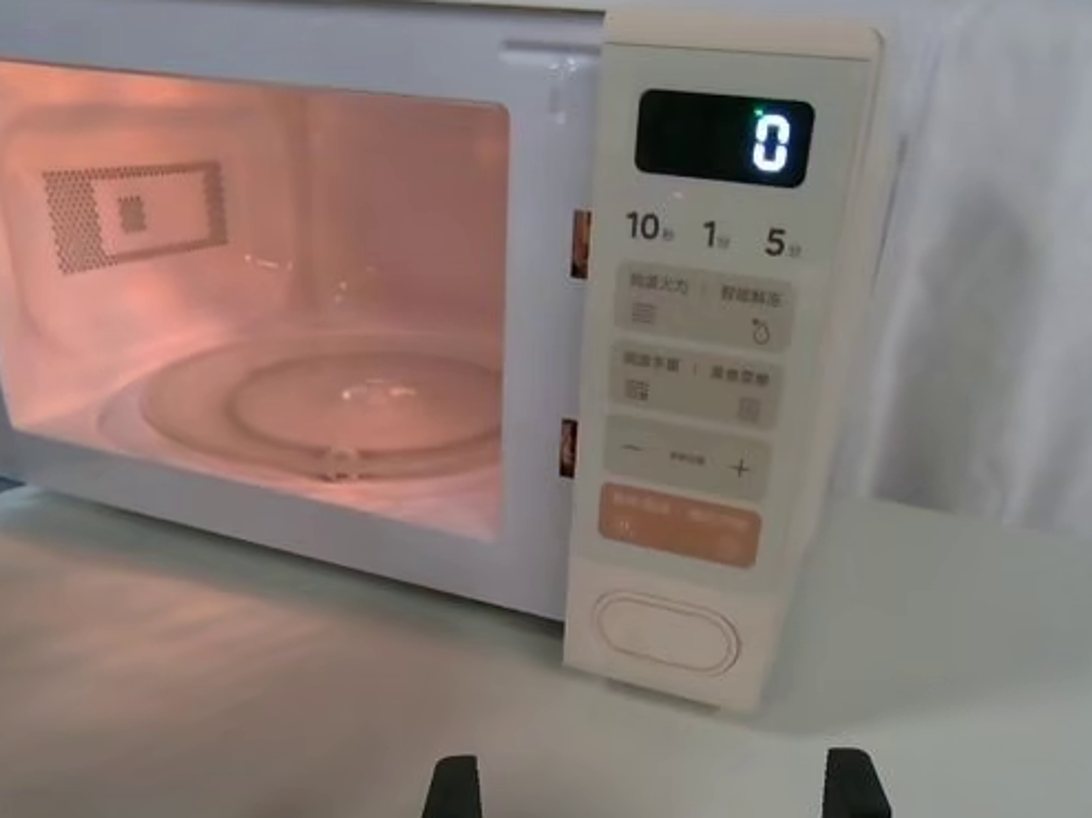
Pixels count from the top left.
(1) Before I go further, how long is the button? [cm] Tell me briefly.
Solution: Around 5.7 cm, longest side.
